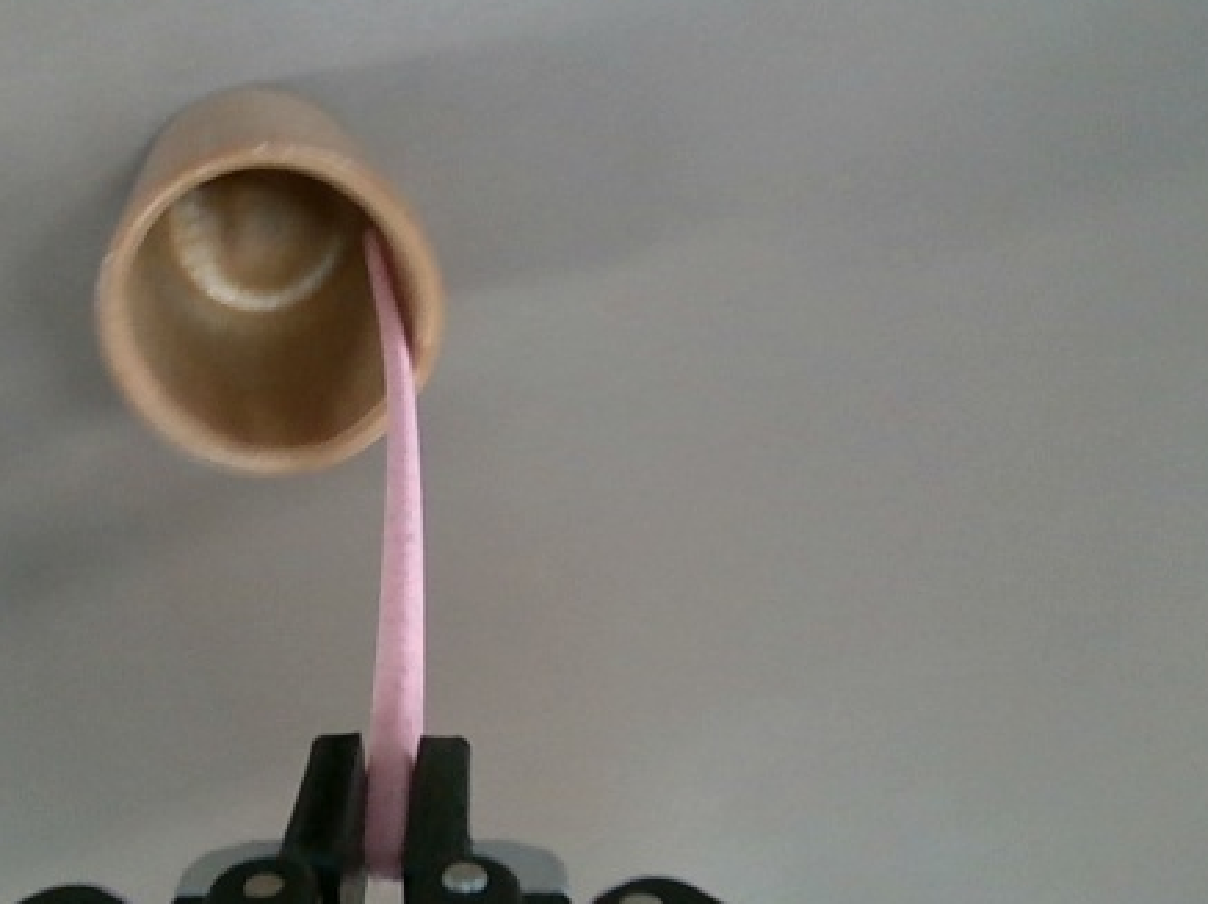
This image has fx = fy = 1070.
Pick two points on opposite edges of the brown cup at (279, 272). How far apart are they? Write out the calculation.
Physical size ~ 9.0 cm
Endpoints: (147, 422), (372, 167)
Size in pixels = sqrt((372 - 147)**2 + (422 - 167)**2) = 340 px
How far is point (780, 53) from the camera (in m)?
0.366
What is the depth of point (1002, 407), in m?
0.426
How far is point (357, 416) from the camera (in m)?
0.299
